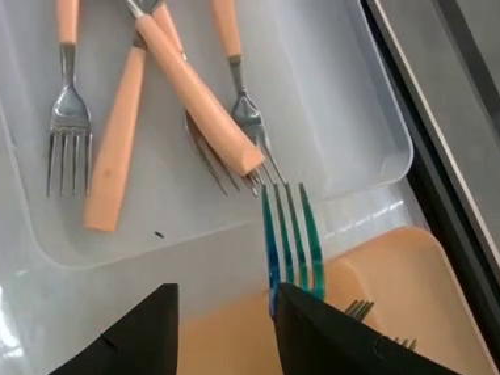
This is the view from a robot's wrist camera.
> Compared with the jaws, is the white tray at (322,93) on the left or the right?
Hmm, right.
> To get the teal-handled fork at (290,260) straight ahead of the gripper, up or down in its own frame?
It's down in the gripper's frame.
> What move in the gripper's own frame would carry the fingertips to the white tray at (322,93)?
You'd move 69 mm right, 45 mm up and 193 mm forward.
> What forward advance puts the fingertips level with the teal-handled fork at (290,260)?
Estimated 79 mm.
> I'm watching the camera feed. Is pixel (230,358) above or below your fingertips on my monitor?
In the photo, pixel (230,358) is below the fingertips.
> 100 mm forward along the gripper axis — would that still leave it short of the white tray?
yes
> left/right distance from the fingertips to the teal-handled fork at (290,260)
31 mm right, approximately.
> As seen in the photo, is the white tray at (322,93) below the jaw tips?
No.
